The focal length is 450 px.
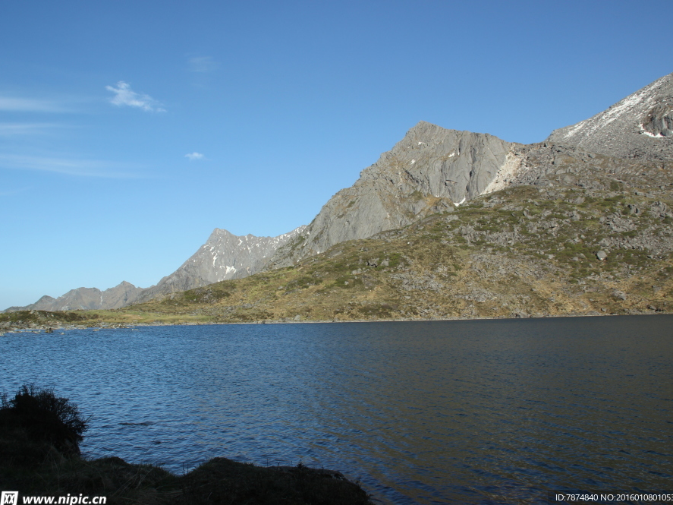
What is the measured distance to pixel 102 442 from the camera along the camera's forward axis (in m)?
31.5

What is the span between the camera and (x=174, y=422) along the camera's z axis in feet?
122

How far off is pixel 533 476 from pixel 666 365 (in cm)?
4565

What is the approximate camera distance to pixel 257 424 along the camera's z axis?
119ft

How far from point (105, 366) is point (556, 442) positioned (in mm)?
64041

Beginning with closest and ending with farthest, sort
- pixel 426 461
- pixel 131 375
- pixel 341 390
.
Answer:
pixel 426 461 → pixel 341 390 → pixel 131 375

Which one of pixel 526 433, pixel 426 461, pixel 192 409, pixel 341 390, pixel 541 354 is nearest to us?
pixel 426 461

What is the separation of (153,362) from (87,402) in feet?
101

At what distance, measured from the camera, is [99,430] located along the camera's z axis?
3447 centimetres

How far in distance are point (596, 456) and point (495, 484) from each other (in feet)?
28.1

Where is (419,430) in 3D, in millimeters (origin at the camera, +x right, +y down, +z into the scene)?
(6350, 13633, 33987)

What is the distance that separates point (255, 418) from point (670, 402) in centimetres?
3710

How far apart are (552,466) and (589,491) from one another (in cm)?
351

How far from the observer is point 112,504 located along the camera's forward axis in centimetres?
1569

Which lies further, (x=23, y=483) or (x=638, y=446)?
(x=638, y=446)

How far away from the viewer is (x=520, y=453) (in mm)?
28795

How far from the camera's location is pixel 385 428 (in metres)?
34.9

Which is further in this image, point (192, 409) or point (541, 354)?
point (541, 354)

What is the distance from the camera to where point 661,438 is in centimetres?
3089

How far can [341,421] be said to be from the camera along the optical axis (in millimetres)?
37146

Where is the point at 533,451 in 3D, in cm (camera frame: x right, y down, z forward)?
(1289, 1304, 2919)

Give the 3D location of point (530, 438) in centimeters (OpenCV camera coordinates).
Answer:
(1380, 1326, 3176)

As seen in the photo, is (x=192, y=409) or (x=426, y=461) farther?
(x=192, y=409)
